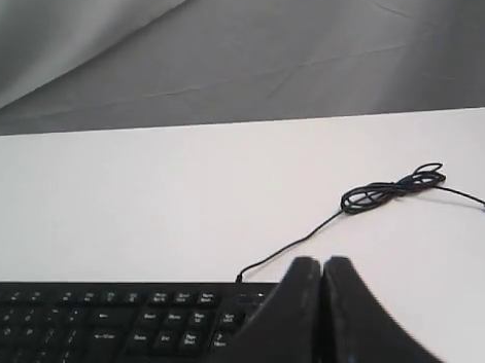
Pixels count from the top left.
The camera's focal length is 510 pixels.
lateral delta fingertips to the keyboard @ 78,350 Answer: 16.9 centimeters to the left, more or less.
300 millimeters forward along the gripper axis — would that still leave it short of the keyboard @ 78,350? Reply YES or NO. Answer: NO
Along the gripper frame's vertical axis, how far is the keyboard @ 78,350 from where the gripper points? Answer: It's 17.2 centimeters down.
